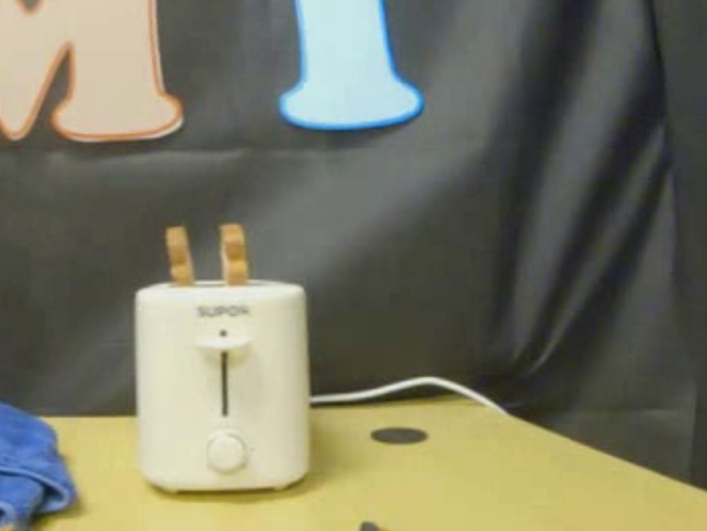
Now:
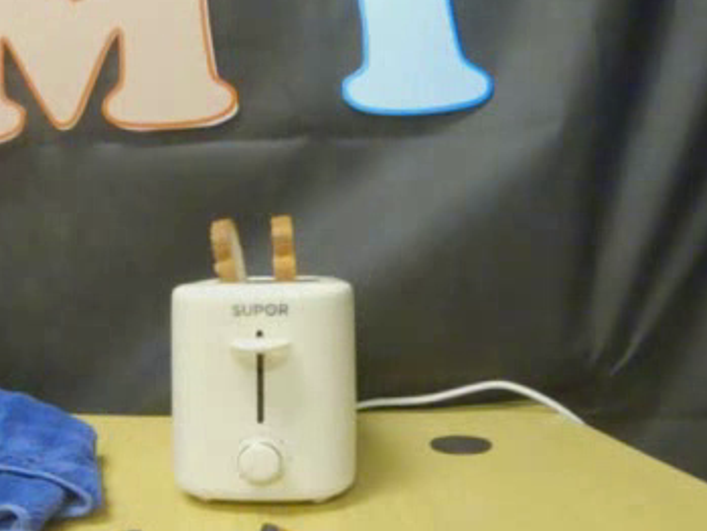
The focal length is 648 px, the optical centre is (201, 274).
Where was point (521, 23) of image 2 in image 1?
[452, 43]
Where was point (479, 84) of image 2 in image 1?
[409, 100]
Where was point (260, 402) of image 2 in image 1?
[224, 397]
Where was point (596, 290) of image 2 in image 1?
[517, 294]
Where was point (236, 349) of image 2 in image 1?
[201, 348]
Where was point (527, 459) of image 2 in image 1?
[465, 447]
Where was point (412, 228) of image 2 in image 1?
[343, 236]
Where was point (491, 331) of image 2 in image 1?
[414, 332]
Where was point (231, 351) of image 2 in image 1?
[197, 350]
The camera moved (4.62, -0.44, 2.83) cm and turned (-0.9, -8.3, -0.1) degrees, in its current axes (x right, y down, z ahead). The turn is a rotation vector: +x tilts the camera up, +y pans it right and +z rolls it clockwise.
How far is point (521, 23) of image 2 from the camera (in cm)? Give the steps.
Same point in image 1: (452, 43)
Lens distortion: too large to triangulate
Depth ≈ 70.8 cm
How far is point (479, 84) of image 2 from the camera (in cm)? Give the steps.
Same point in image 1: (409, 100)
Lens distortion: too large to triangulate
Depth ≈ 72.6 cm
